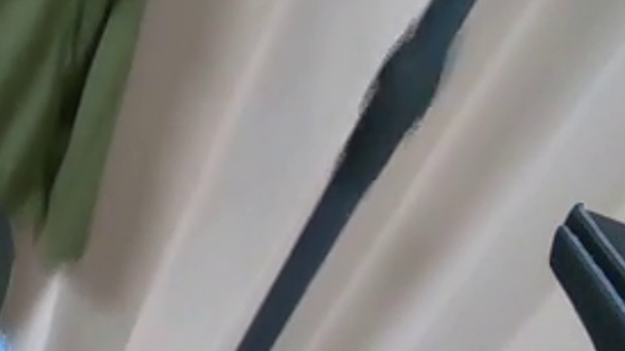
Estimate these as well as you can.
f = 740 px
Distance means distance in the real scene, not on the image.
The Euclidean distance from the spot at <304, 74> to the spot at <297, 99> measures 2.8 centimetres.
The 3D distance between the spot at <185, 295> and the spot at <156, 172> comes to 17.5 centimetres.
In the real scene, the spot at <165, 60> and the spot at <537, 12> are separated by 34.7 centimetres, point to point.
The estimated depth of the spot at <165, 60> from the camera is 74.6 centimetres.
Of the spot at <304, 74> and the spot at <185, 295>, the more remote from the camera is the spot at <185, 295>.
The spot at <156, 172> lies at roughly 80.7 centimetres from the camera.
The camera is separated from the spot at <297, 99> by 74.2 centimetres.
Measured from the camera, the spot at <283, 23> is 70.5 centimetres away.
